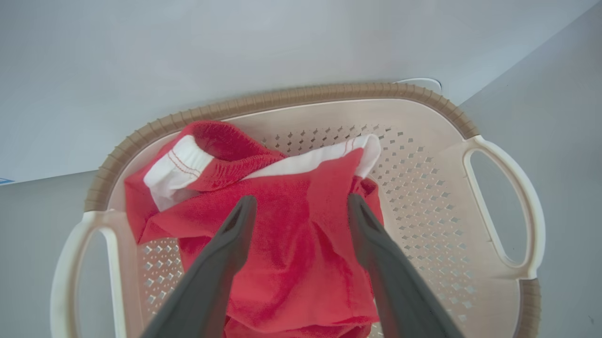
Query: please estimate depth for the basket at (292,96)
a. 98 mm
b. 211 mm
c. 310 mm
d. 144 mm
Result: b
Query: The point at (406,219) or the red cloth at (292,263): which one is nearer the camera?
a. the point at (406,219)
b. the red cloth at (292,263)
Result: b
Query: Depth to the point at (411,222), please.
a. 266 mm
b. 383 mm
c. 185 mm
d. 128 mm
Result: a
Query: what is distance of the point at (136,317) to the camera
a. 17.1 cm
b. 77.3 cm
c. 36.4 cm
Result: a
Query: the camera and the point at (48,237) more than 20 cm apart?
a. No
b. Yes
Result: b
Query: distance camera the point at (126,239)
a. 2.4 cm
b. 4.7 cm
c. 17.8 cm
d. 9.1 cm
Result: c
